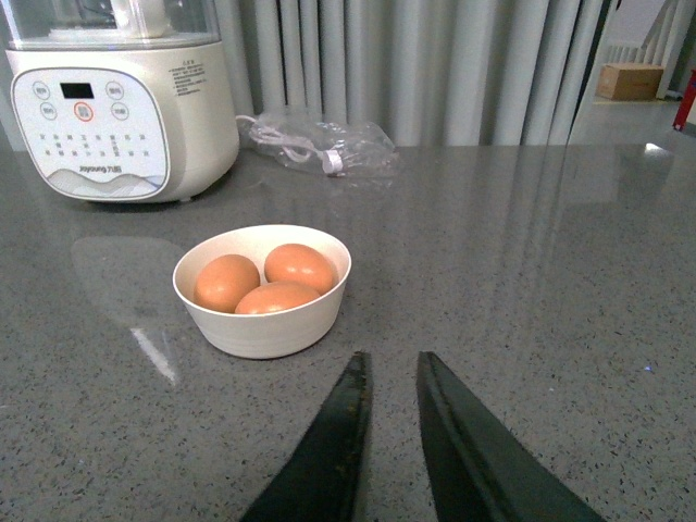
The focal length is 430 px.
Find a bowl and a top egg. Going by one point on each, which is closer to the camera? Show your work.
Bowl: pixel (264, 336), depth: about 25.3 cm
Top egg: pixel (290, 261), depth: about 30.3 cm
Depths: 25.3 < 30.3
Closer to the camera: bowl
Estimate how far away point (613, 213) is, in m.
0.468
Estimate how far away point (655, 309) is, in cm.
31.8
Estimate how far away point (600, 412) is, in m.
0.237
